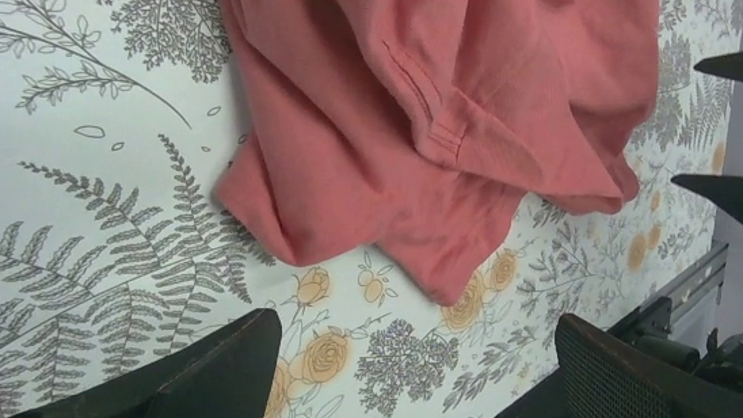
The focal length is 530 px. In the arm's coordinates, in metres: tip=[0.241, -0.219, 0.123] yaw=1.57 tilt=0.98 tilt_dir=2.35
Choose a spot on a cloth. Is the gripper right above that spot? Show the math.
Cloth: at (438, 73)
Where the gripper would land: (230, 257)
Error right in the picture ≈ 0.056 m
Error up in the picture ≈ 0.072 m
Picture right, in the arm's axes = (cos(yaw), sin(yaw)) = (cos(1.57), sin(1.57)) = (0.001, 1.000)
Picture up, in the arm's axes = (-sin(yaw), cos(yaw)) = (-1.000, 0.001)
Move = error right * picture right + error up * picture up = 0.056 * (0.001, 1.000) + 0.072 * (-1.000, 0.001) = (-0.072, 0.056) m
Goal = tip + move = (0.241, -0.219) + (-0.072, 0.056) = (0.169, -0.163) m
Distance to move = sqrt((-0.072)^2 + 0.056^2) = 0.091 m
Lined up (within 0.02 m)? 0.091 >= 0.02, so no
